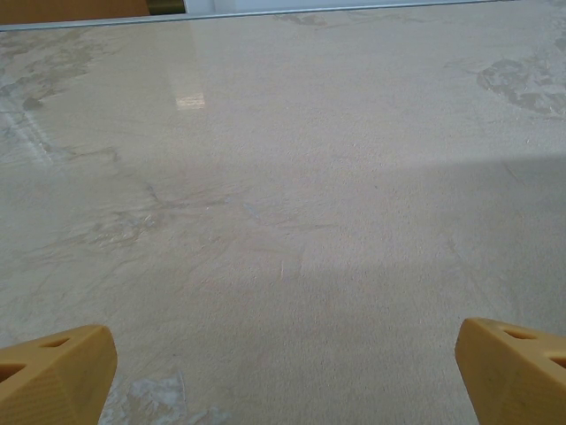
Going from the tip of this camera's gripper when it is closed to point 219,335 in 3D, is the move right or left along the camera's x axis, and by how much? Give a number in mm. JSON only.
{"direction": "left", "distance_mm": 28}

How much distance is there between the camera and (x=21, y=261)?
0.183 metres

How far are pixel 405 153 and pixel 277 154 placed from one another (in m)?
0.085

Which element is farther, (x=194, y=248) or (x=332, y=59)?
(x=332, y=59)

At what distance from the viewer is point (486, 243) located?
18.4 centimetres

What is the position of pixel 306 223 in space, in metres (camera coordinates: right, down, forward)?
(0.015, 0.007, 0.195)

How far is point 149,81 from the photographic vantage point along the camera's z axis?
0.288 m

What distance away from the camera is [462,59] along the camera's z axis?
0.298 m

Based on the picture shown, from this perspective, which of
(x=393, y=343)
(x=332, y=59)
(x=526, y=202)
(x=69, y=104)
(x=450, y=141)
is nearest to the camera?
(x=393, y=343)

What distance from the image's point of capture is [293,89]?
27.6 cm

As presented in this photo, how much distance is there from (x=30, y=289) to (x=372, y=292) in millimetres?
173

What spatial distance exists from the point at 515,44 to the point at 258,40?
0.237m

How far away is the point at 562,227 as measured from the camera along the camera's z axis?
190mm

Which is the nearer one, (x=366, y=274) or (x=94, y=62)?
(x=366, y=274)

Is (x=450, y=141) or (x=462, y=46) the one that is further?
(x=462, y=46)

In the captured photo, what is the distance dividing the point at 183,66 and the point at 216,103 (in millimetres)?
66

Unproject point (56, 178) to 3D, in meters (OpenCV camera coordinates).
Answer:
(-0.145, -0.021, 0.221)

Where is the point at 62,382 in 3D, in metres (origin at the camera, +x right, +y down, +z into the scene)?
(-0.047, 0.037, 0.074)

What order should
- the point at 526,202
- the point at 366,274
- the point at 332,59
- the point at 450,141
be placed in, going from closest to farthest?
the point at 366,274 < the point at 526,202 < the point at 450,141 < the point at 332,59

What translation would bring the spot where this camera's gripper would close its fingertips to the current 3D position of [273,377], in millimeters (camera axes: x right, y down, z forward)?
(-3, 37, 52)

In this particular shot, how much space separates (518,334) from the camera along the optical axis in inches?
3.10

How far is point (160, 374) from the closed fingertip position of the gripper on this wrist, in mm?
84

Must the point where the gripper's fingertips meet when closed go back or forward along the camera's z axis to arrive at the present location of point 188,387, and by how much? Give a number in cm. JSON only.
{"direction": "forward", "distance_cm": 5.1}

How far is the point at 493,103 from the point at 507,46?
0.097 meters

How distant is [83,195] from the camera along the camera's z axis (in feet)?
0.694

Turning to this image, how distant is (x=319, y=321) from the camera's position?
6.32 inches

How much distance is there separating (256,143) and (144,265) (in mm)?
108
